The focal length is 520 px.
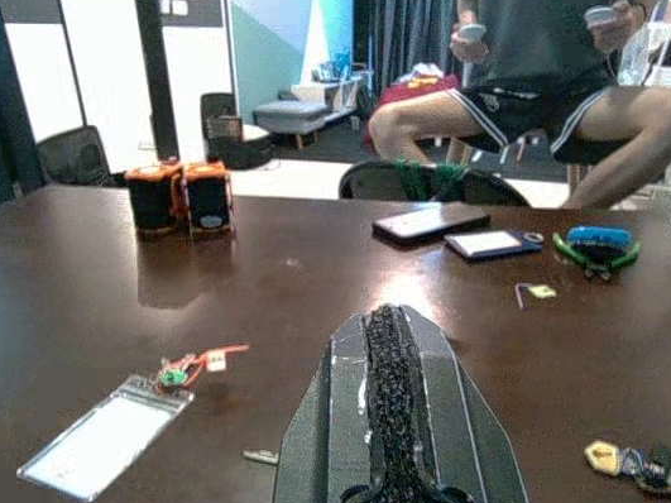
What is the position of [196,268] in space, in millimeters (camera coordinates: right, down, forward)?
(-167, 21, 615)

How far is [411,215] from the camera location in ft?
2.422

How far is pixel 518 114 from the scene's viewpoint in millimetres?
1260

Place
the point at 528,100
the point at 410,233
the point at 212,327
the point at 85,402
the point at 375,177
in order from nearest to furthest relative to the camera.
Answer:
1. the point at 85,402
2. the point at 212,327
3. the point at 410,233
4. the point at 375,177
5. the point at 528,100

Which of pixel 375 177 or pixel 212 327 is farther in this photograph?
pixel 375 177

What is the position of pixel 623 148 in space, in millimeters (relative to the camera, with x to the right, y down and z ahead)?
(597, -213, 1077)

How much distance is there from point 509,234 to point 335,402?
2.113ft

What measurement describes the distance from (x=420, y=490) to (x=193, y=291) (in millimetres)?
520

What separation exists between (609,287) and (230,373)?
1.341 feet

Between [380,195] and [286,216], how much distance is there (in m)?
0.298

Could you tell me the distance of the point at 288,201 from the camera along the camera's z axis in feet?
2.781

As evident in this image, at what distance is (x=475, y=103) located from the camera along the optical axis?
1.252 meters

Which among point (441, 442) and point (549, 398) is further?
point (549, 398)

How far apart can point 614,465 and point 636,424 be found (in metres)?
0.052

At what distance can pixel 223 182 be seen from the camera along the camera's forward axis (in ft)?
2.344

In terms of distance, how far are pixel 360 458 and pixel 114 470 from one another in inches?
12.37

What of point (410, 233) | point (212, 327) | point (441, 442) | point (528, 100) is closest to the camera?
point (441, 442)

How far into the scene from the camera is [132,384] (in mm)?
404

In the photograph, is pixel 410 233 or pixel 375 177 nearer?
pixel 410 233

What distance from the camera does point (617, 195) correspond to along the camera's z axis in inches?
42.77

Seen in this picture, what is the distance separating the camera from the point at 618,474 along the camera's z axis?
0.316 metres

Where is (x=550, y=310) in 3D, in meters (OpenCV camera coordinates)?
(0.213, 0.059, 0.509)

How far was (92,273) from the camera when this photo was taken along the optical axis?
0.607 m
